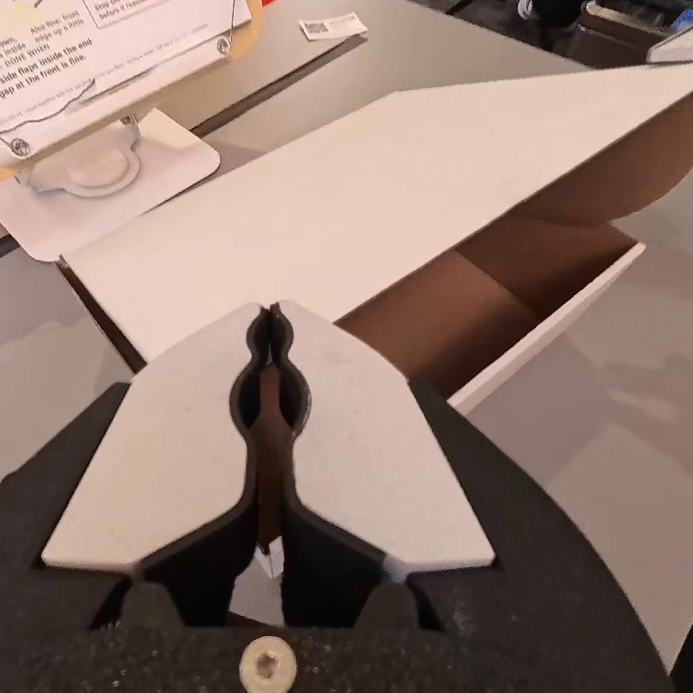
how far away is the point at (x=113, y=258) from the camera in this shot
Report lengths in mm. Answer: 268mm
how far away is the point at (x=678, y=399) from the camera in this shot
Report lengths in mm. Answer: 405mm
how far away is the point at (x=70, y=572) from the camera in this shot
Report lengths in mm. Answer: 57mm
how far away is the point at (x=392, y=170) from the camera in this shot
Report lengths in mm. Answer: 234mm
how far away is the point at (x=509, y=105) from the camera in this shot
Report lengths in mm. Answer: 270mm
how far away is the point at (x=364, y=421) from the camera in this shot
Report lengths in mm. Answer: 87mm
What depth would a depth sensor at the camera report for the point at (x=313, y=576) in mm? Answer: 74mm
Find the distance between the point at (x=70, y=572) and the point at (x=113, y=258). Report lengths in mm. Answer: 252mm
